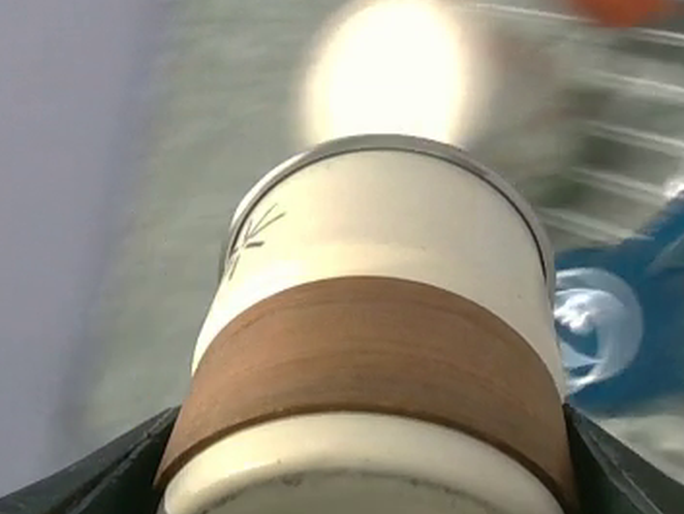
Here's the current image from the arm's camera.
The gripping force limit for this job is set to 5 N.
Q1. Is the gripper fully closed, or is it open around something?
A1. It is partly open, with its fingers on either side of an object.

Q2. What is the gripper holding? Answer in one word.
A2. Cup

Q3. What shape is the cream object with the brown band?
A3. Roughly cylindrical

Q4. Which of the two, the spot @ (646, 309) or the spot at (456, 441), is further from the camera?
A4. It would be the spot @ (646, 309).

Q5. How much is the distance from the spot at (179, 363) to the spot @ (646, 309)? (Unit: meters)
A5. roughly 0.498 meters

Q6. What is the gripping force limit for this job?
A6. 5 N

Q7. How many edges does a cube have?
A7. Twelve edges

